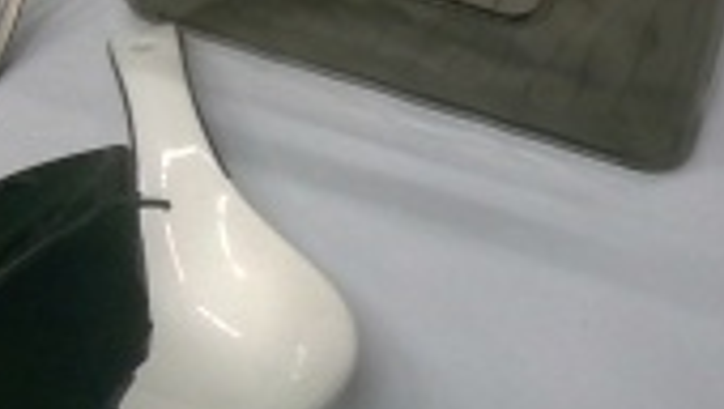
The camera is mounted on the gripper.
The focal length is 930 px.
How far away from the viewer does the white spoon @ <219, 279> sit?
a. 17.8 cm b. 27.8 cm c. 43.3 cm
a
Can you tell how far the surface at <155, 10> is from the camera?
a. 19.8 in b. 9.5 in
b
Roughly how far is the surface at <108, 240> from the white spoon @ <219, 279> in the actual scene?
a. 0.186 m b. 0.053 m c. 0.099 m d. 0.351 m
c
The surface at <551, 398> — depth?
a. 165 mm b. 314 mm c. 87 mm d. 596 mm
a
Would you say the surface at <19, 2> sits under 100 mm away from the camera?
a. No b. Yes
a
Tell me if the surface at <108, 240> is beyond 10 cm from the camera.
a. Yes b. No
b
